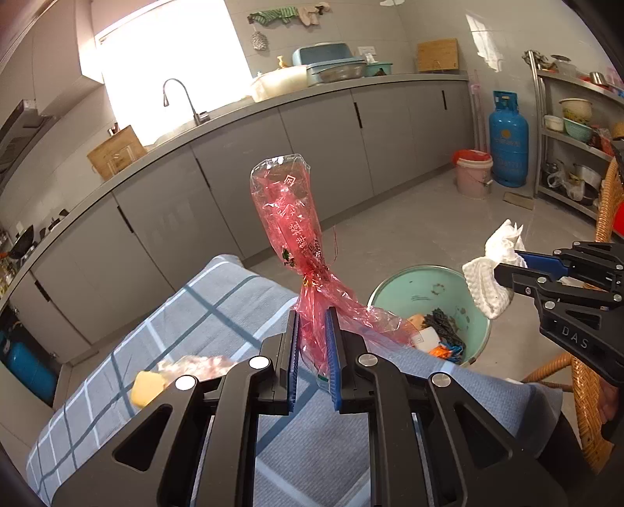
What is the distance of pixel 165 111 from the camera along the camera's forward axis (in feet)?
3.681

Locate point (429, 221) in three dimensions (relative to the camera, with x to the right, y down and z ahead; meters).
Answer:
(0.642, -0.184, 1.175)

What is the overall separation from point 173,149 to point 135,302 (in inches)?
32.79

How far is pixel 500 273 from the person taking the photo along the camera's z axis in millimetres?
139

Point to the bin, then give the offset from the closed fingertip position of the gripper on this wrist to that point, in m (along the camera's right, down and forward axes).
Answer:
[413, 285], offset (0.209, 0.024, 0.320)

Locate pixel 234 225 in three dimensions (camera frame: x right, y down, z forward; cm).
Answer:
(-36.3, -14.7, 112.7)

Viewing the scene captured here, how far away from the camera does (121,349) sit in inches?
12.29

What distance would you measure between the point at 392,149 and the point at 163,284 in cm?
150.1

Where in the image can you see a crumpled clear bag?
[194,365]

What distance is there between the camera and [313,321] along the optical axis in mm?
124

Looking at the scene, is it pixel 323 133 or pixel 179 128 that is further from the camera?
pixel 179 128

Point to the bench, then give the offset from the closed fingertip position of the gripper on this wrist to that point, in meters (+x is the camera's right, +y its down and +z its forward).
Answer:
(218, 312), offset (-0.137, 0.050, 0.208)

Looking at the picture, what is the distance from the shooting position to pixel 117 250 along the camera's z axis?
90.2 centimetres

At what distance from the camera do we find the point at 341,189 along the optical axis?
1.279m

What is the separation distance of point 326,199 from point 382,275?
52.4 cm

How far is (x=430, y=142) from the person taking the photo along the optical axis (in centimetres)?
137.6

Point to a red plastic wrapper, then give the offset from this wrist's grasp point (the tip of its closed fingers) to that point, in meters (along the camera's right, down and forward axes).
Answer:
[290, 230], offset (-0.010, -0.048, -0.004)

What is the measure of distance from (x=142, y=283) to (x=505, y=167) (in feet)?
7.599

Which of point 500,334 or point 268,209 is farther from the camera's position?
point 500,334

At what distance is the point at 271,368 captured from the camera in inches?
2.93
